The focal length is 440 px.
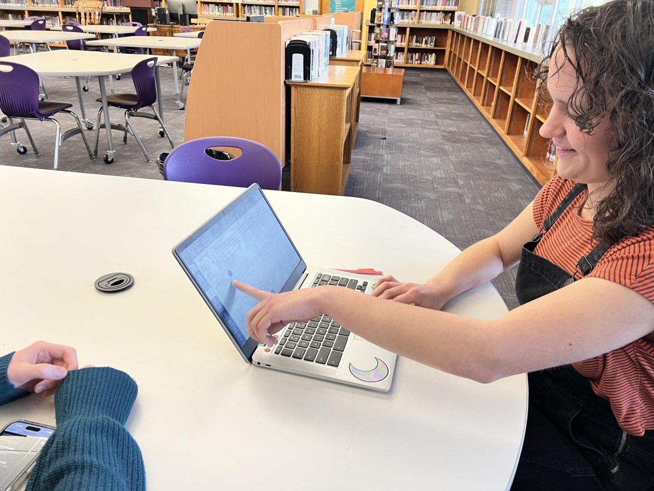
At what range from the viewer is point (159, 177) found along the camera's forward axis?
3.46 metres

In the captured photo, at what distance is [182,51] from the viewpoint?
8.56m

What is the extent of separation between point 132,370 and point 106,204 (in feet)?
2.34

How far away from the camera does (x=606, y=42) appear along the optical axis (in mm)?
577

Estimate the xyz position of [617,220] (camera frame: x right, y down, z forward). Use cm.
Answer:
(41, -4, 63)

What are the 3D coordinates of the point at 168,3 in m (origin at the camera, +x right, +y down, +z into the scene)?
(-3.09, -4.70, 8.62)

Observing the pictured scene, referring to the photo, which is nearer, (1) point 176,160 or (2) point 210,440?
(2) point 210,440

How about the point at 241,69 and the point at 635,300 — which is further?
the point at 241,69

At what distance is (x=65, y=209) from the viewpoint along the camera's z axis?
3.98 ft

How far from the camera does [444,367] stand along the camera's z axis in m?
0.62

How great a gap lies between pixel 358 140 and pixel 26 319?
414cm

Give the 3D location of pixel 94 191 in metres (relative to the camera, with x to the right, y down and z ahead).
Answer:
(-0.70, -0.16, 1.34)

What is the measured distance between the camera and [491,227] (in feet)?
9.33

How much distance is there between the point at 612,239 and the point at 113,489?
0.74 metres

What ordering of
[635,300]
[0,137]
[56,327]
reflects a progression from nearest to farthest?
[635,300] → [56,327] → [0,137]

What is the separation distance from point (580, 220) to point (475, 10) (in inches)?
380

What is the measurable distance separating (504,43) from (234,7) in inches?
234

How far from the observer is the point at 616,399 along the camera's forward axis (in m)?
0.73

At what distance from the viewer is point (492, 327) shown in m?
0.61

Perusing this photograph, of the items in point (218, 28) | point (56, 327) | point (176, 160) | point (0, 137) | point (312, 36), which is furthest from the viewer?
point (0, 137)

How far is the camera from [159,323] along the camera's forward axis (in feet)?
2.62

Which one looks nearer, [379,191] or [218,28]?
[218,28]

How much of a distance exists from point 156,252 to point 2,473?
0.56 m
